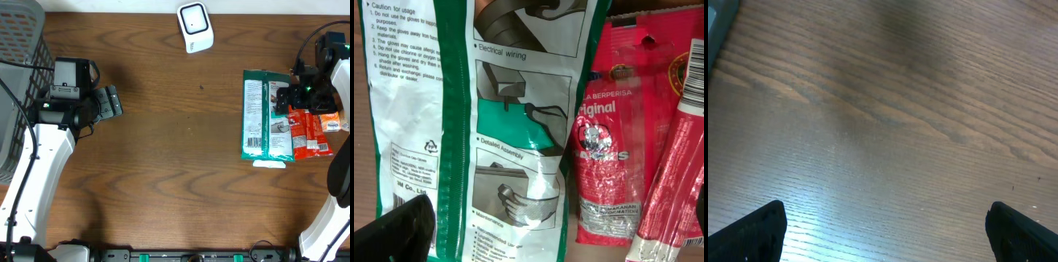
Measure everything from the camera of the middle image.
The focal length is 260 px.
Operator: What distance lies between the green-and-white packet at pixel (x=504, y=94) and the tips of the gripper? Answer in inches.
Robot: Around 2.3 in, I'd say.
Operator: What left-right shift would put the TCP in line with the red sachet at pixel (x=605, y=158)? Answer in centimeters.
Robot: It comes to 2.6 cm to the right.
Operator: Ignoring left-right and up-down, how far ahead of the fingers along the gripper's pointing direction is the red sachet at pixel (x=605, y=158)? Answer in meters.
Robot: Estimated 0.052 m.
